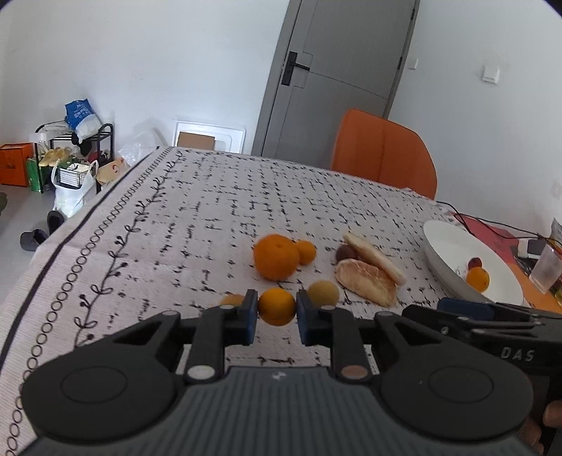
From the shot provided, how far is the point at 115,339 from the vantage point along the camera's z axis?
0.225ft

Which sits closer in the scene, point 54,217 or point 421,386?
point 421,386

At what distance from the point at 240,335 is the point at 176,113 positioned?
69.84 inches

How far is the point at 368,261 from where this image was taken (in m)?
0.270

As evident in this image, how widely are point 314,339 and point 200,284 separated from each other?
0.456 ft

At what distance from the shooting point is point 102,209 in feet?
0.847

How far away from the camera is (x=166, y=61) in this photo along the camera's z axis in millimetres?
1294

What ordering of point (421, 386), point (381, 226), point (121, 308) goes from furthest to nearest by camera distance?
point (381, 226) → point (121, 308) → point (421, 386)

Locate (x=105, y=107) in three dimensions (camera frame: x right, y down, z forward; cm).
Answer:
(-120.8, -89.0, 136.9)

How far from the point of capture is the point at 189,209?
0.303 metres

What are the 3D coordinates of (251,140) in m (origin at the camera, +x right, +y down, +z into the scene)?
(-0.186, -0.638, 1.691)

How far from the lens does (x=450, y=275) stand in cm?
26.4

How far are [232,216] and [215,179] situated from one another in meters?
0.112

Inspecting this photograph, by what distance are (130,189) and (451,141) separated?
1.418 m

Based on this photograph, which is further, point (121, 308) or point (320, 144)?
point (320, 144)

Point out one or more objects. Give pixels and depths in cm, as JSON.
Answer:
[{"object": "counter", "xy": [211, 210], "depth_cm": 30.9}, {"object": "tan round fruit", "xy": [323, 294], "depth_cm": 21.5}]

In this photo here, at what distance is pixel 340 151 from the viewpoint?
733mm

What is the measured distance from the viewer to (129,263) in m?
0.204
